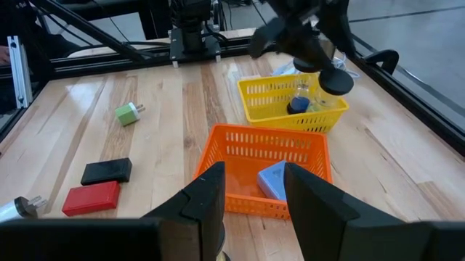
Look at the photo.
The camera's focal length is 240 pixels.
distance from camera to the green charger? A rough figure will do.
The green charger sits about 42 cm away.
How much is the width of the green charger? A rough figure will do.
3 cm or so.
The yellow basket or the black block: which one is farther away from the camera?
My answer is the yellow basket.
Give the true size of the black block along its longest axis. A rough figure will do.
Around 6 cm, longest side.
